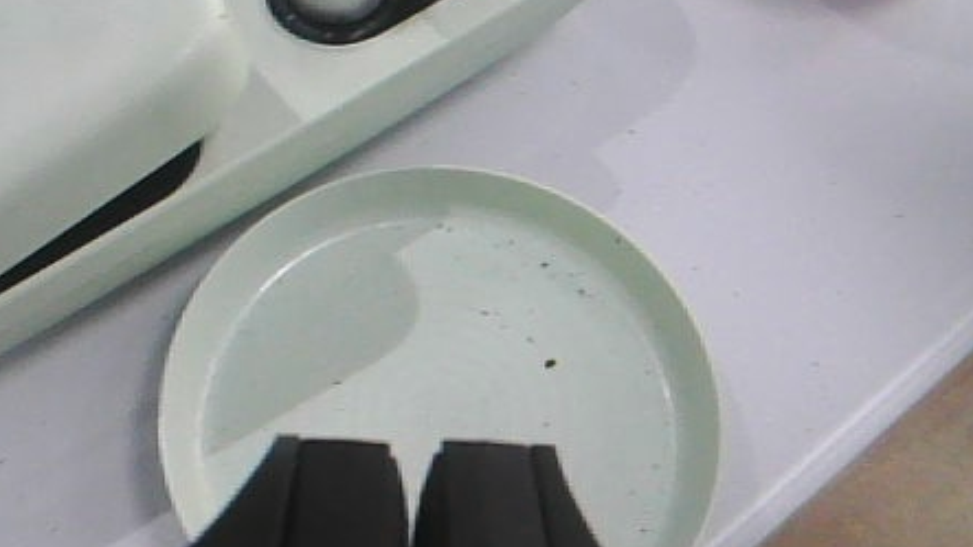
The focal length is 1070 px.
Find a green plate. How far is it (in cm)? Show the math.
Position in the image: (438, 348)
Edges: (177, 331), (716, 408)
Span in the image = √((716 − 177)² + (408 − 331)²) = 544 px
Physical span ≈ 18.5 cm
Distance = focal length × physical span / span in the image = 1070 × 18.5 / 544 = 36.4 cm
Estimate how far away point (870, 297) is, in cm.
40.3
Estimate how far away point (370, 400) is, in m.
0.374
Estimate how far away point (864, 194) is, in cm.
42.6
